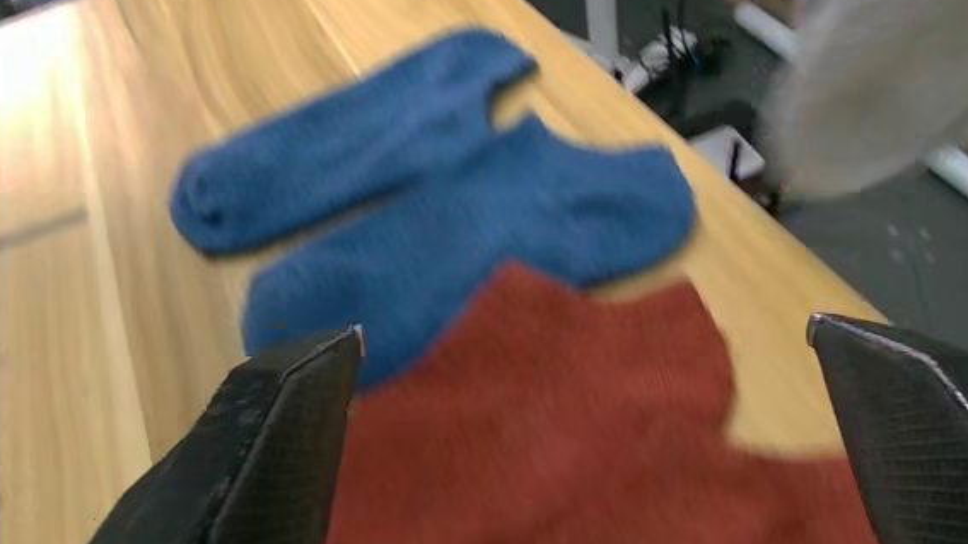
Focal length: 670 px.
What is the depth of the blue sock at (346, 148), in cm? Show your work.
True size ~ 17.4 cm
Edge pixels: (177, 228), (534, 60)
Size in pixels = sqrt((534 - 177)**2 + (228 - 60)**2) = 395 px
Distance = focal length * true size / size in pixels = 670 * 17.4 / 395 = 29.5 cm
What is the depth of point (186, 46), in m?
0.368
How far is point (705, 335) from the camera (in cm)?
21.5
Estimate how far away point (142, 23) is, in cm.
38.8
